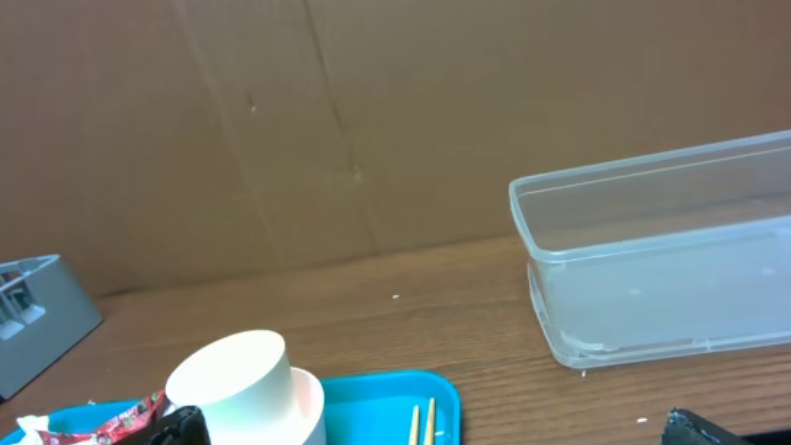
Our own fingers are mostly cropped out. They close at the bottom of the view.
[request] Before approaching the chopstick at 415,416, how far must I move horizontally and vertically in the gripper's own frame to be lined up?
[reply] 0.014 m left; 0.183 m down
